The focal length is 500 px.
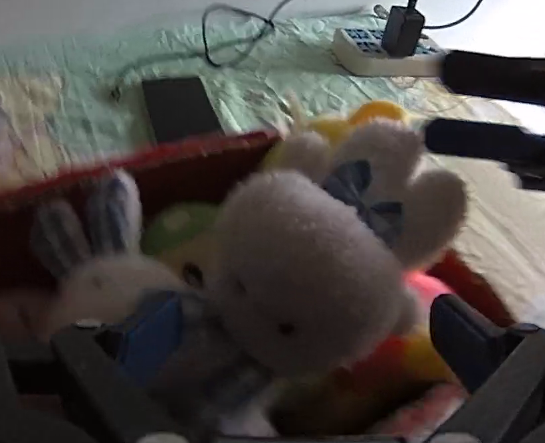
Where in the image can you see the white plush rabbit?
[309,270]

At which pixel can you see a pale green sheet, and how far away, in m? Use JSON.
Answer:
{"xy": [268, 68], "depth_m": 0.630}

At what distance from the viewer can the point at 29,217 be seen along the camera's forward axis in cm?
25.0

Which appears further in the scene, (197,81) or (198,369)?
(197,81)

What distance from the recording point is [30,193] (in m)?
0.246

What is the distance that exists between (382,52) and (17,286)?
562 mm

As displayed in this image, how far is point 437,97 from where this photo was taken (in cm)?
65.7

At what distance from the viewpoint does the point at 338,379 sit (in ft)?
0.782

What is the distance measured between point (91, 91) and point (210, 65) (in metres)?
0.160

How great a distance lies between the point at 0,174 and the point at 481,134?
409mm

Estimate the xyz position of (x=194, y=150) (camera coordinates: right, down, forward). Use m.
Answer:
(-0.047, -0.041, 0.291)

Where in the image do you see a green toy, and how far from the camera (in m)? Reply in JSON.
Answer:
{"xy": [179, 219], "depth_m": 0.265}

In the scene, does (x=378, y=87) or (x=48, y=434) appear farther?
(x=378, y=87)

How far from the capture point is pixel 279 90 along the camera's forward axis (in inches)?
23.49

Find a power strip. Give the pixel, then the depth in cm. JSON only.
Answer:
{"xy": [374, 50], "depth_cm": 65.6}

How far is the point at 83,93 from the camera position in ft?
1.724

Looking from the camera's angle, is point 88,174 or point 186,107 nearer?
point 88,174

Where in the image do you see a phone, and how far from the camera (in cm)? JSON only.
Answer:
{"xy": [179, 108], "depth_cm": 52.2}

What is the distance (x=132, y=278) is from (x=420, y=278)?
5.68 inches

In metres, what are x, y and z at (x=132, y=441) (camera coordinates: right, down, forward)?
(-0.020, 0.031, 0.063)

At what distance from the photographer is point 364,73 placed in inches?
25.85

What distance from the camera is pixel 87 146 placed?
1.529 feet

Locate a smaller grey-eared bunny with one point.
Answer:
(94, 249)
